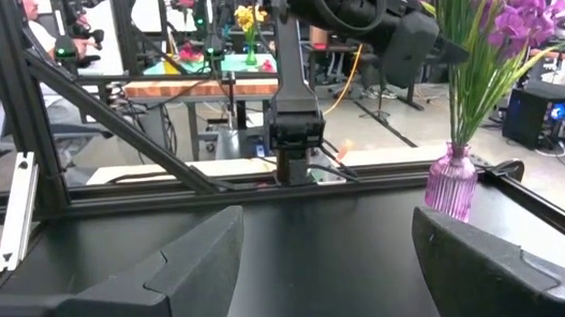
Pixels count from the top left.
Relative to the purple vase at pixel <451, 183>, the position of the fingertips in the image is lower.
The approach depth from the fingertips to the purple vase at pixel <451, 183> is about 31.5 centimetres.
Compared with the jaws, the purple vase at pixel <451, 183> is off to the right.
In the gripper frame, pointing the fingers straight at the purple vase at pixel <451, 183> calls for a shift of 18.0 centimetres to the right and 12.5 centimetres down.
